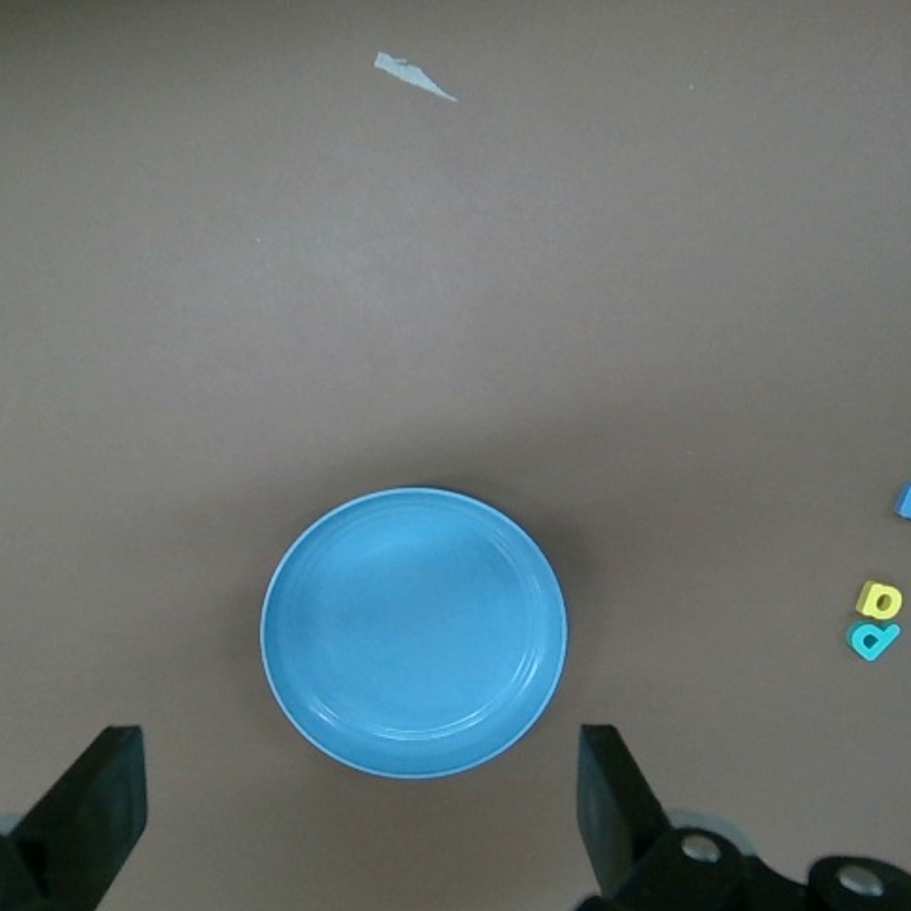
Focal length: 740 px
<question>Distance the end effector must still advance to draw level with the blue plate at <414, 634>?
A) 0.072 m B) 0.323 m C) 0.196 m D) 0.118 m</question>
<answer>B)</answer>
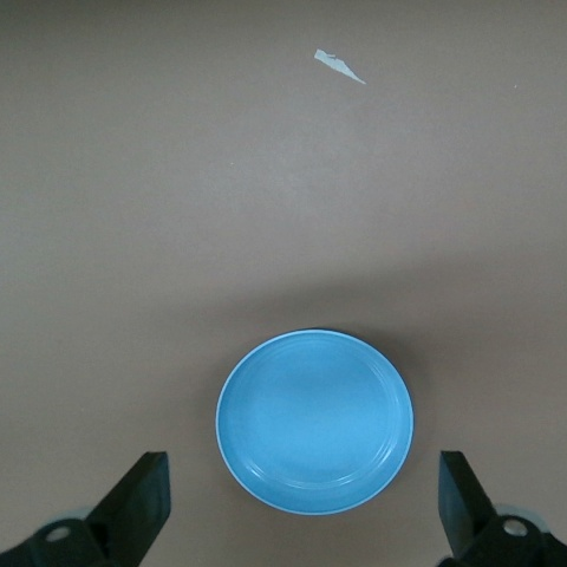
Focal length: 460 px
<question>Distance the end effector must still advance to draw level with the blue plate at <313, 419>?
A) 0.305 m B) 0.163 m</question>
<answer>A)</answer>
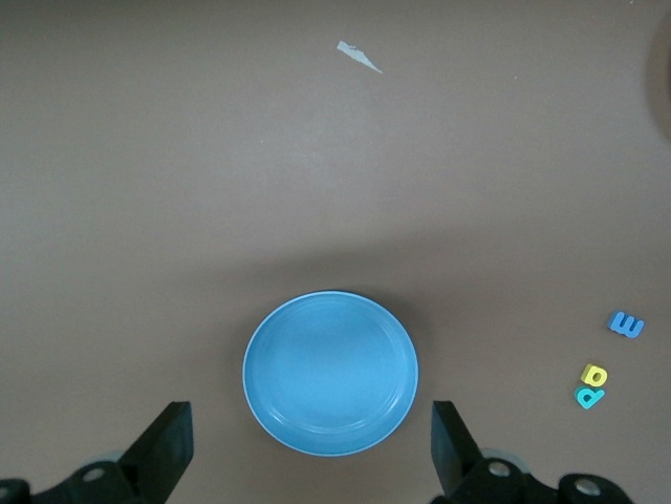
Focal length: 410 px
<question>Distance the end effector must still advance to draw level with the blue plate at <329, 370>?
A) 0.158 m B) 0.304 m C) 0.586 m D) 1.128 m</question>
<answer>B)</answer>
